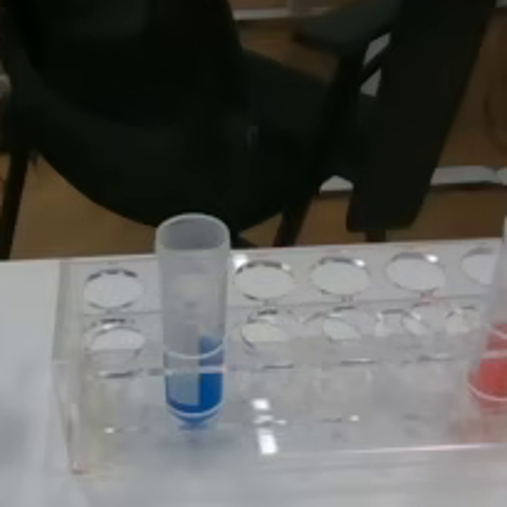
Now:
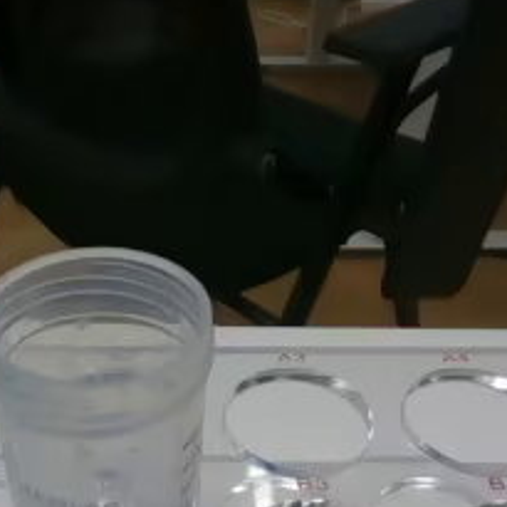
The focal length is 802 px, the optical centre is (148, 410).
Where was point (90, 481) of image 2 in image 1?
[193, 287]
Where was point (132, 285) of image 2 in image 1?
[203, 223]
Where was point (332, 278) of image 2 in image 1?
[310, 216]
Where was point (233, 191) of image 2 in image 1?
[228, 154]
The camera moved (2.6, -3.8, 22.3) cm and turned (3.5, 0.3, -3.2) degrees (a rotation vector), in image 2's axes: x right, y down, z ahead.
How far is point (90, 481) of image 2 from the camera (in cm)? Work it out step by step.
In image 1: (193, 287)
Lens distortion: small
Corrected for the turn = (193, 287) rotated by (-3.5, -0.3, 3.2) degrees = (194, 339)
Disparity in y = 339 - 481 = -142 px
Pixels from centre = 339 - 410 = -71 px
Depth = (focal length * move down - pixels from centre * move ahead) / disparity = (802 * (-3.8) - (-71) * 22.3) / (-142) = (-3047.6 - (-1583.3)) / (-142) = -1464.3 / (-142) = 10.3 cm
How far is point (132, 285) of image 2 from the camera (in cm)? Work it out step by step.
In image 1: (203, 223)
Lens distortion: small
Corrected for the turn = (203, 223) rotated by (-3.5, -0.3, 3.2) degrees = (207, 277)
Disparity in x = 207 - 132 = 75 px
Pixels from centre = 207 - 148 = 59 px
Depth = (focal length * move right - pixels from centre * move ahead) / disparity = (802 * 2.6 - 59 * 22.3) / 75 = (2085.2 - 1315.7) / 75 = 769.5 / 75 = 10.3 cm
